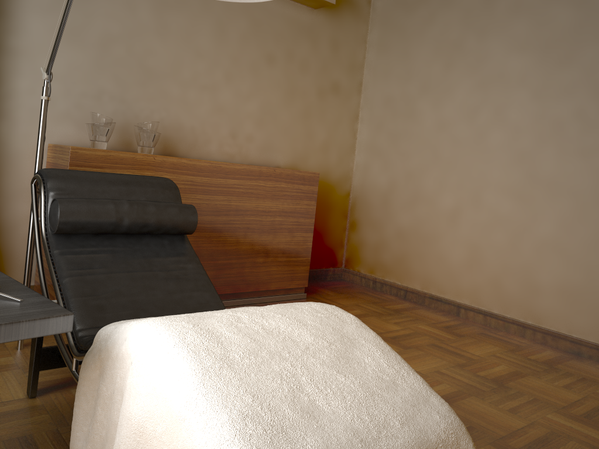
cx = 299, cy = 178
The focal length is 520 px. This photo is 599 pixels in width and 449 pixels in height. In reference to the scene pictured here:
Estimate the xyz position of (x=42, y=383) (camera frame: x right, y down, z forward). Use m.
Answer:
(-0.96, 0.77, 1.94)

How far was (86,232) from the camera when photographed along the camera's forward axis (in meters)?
1.92

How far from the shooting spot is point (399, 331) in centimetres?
310

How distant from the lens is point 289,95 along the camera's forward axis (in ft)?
13.0

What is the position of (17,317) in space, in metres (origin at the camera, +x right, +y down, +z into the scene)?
(-0.60, 0.30, 1.11)

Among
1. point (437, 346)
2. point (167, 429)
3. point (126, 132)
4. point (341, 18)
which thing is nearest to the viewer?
point (167, 429)

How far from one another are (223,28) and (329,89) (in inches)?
41.9

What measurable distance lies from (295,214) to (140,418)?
2.48 meters

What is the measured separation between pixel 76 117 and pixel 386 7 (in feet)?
8.69

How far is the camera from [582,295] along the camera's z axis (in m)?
3.01

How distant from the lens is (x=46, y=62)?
286cm

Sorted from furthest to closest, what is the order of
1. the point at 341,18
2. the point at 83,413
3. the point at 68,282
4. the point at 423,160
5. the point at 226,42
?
1. the point at 341,18
2. the point at 423,160
3. the point at 226,42
4. the point at 68,282
5. the point at 83,413

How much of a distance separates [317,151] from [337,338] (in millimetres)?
2951

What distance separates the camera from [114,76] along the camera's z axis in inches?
122

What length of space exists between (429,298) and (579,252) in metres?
1.12

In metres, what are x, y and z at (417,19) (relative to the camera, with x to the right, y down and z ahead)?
(0.93, -1.25, 4.07)

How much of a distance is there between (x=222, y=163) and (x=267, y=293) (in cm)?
95

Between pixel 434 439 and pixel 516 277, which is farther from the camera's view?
pixel 516 277

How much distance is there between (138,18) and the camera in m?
3.17

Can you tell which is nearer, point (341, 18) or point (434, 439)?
point (434, 439)

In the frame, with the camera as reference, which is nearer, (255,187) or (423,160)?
(255,187)

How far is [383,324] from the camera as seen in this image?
3.21 metres

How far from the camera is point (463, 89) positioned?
3705 mm
